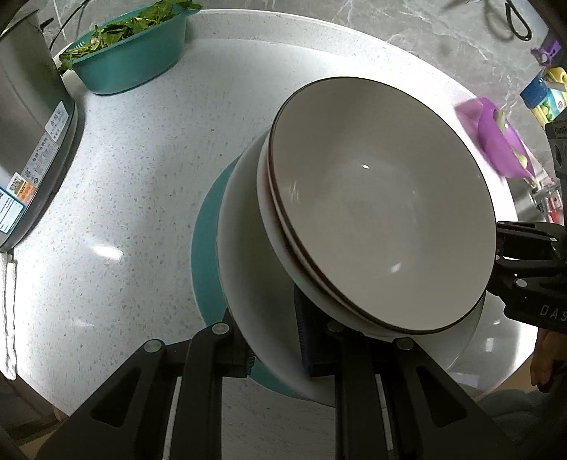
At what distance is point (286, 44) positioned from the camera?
276 millimetres

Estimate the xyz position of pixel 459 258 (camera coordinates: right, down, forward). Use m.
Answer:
(0.092, 0.015, 0.090)

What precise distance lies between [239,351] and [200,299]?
0.169 ft

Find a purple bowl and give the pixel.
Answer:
(500,139)

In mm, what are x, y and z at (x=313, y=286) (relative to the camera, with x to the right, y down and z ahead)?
(9, 17, 67)

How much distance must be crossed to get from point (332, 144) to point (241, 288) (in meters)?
0.077

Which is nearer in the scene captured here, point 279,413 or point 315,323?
point 315,323

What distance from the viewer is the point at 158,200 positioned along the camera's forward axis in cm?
16.4

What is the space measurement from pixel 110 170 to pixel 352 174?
20.9cm

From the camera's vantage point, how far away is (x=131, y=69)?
0.538 feet

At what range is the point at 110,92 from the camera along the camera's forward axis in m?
0.177

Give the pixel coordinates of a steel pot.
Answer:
[26, 139]

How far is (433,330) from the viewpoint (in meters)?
0.065

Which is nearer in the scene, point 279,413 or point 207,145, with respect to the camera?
point 279,413

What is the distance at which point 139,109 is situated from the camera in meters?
0.190

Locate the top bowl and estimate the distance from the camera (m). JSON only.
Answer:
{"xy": [383, 212], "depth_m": 0.109}

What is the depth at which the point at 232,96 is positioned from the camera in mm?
213

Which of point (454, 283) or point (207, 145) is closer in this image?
point (454, 283)

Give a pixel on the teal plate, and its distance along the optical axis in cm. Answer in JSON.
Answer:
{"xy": [205, 248], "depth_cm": 11.9}

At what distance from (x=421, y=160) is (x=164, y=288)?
19.0cm

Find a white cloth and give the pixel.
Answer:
[7,314]

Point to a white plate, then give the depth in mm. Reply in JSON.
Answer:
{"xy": [248, 285], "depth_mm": 84}

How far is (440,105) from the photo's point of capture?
0.315m
